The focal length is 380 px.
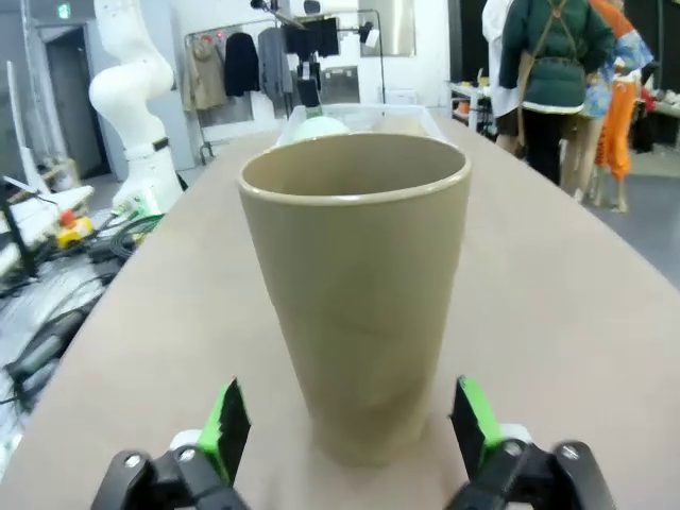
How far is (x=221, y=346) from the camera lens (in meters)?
0.289

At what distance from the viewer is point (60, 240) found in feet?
2.465

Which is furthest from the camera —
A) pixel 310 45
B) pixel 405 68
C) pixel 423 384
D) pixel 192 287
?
pixel 405 68

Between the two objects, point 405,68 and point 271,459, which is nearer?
point 271,459

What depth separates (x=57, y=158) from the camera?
2.718 meters

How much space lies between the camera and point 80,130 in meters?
4.252

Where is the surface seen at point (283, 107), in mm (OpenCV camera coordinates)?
(-601, -1708, 3802)

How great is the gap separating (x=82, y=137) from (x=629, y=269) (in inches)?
231.72

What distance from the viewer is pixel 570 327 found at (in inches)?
10.65

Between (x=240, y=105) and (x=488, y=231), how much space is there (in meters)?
4.045

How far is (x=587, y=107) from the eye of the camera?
1694mm

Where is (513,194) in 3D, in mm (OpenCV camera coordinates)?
(242, -105, 496)

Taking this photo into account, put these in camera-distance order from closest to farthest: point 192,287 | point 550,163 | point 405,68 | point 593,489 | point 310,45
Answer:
point 593,489 < point 192,287 < point 310,45 < point 550,163 < point 405,68

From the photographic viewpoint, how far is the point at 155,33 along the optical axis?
3.110m

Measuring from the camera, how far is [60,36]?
3.235 metres

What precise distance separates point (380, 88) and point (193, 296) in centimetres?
401.0

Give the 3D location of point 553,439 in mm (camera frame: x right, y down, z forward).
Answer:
(128, 102, 193)

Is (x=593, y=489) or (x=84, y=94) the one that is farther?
(x=84, y=94)

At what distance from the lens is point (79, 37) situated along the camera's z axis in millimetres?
3529

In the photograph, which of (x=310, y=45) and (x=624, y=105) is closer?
(x=310, y=45)

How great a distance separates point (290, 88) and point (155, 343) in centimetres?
383.7

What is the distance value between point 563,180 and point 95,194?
4409 mm

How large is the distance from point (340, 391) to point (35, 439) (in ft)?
0.811
